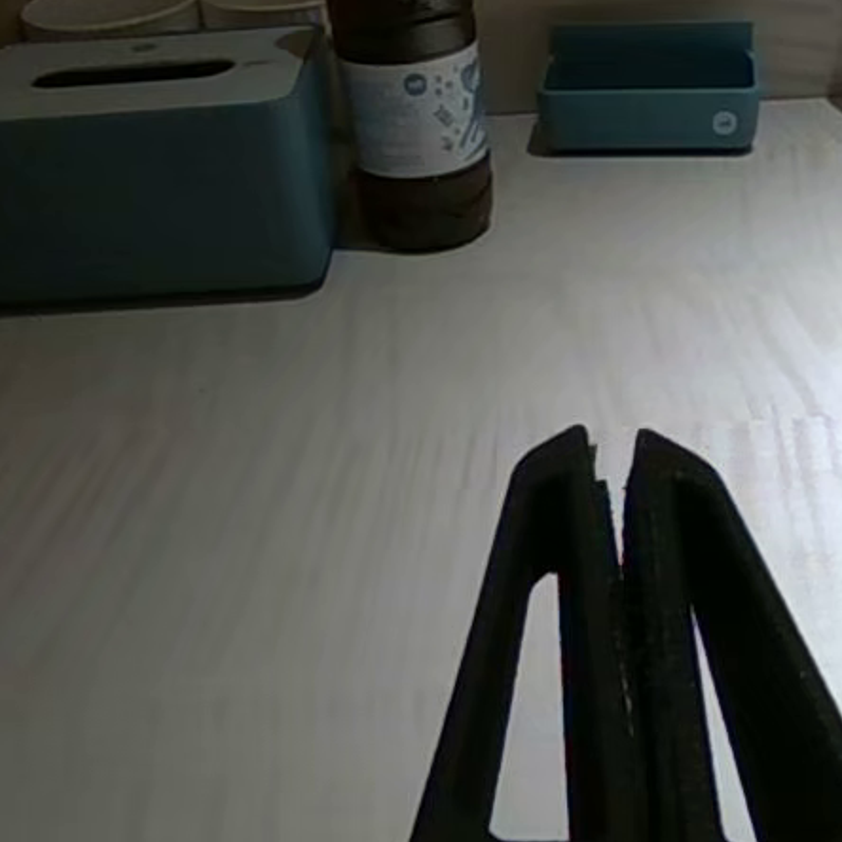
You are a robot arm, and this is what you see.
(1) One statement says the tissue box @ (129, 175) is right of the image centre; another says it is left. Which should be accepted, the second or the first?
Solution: the second
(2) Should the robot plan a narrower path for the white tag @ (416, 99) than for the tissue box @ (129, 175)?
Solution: yes
